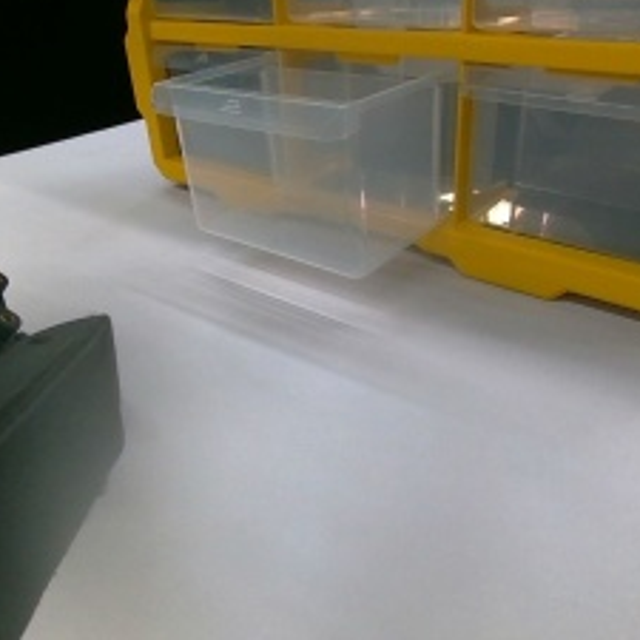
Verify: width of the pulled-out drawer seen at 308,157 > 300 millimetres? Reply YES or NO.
NO
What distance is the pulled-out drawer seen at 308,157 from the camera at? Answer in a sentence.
In this image, the depth of the pulled-out drawer seen at 308,157 is roughly 261 millimetres.
